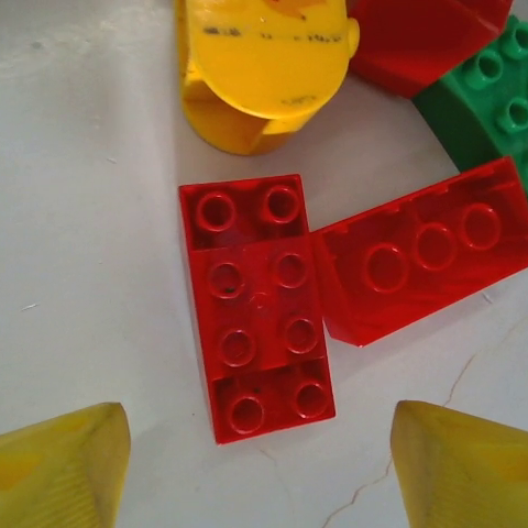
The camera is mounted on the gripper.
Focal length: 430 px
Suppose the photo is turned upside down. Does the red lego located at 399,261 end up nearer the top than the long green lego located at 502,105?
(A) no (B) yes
(B)
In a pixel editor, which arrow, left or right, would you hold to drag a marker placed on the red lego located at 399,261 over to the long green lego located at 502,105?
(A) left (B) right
(B)
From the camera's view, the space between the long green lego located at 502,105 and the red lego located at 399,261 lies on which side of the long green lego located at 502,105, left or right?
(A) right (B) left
(B)
